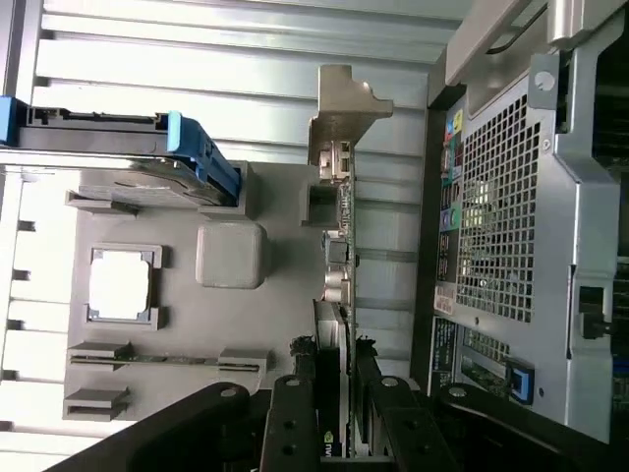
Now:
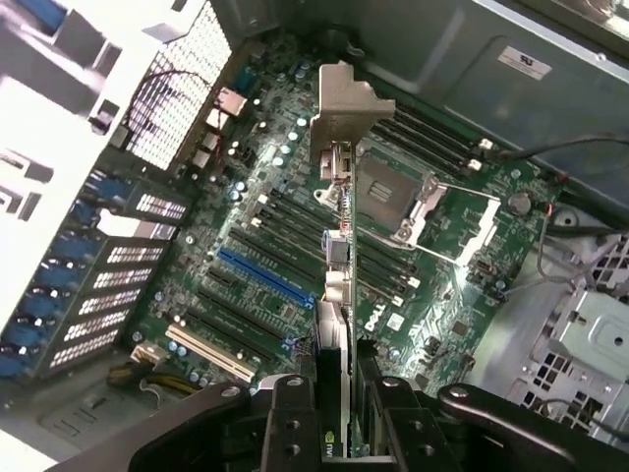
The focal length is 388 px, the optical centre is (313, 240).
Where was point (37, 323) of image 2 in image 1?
out of view
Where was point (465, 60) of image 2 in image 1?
out of view
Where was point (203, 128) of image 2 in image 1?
[456, 233]
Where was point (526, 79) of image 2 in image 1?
out of view
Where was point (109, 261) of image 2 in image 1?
hidden
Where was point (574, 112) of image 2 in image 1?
out of view
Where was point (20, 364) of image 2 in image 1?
out of view
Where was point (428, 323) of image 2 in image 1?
out of view
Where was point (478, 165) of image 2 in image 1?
out of view
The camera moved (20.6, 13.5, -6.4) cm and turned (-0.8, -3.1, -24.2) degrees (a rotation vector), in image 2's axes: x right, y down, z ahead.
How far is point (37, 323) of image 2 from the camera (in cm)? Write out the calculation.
Match in image 1: out of view, so can't triangulate
Depth by eye ≈ 24.2 cm
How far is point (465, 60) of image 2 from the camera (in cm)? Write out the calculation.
Match in image 1: out of view, so can't triangulate
Depth by eye ≈ 27.2 cm
